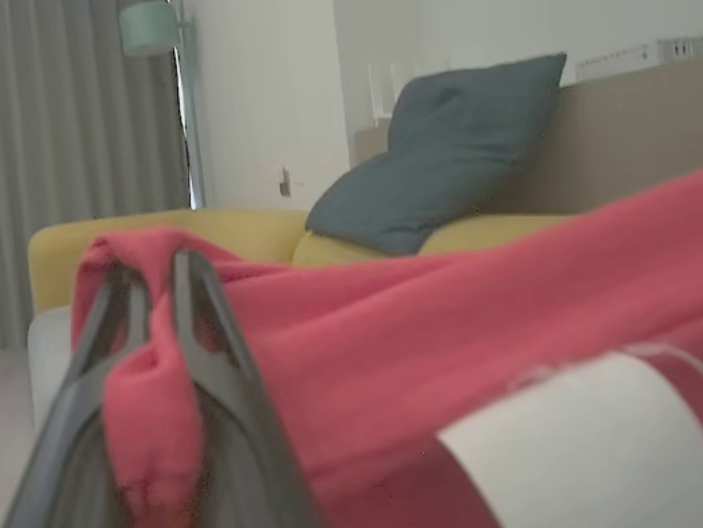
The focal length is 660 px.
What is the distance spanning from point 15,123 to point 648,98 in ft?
10.171

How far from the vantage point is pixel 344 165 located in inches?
78.72

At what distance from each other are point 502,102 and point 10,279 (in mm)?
2923

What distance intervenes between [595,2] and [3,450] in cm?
201.0

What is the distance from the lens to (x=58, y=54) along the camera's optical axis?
330.5 cm

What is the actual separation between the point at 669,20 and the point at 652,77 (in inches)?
13.88

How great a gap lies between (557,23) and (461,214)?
0.645 meters

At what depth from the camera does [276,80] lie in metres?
2.367

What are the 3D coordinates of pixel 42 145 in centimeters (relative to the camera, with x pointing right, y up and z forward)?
(-164.5, 63.9, 330.4)

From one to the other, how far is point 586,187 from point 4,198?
2987 mm

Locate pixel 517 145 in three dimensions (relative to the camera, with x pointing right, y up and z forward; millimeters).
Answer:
(271, 204, 1235)

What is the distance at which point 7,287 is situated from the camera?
3.276 metres

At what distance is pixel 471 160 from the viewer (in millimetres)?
1224

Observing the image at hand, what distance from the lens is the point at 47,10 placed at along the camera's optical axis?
325.6 centimetres

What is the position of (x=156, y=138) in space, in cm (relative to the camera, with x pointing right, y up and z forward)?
(-107.6, 70.5, 359.3)

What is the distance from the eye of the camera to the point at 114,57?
11.312 ft

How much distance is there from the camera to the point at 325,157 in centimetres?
211.1

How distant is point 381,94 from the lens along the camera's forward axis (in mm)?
1986
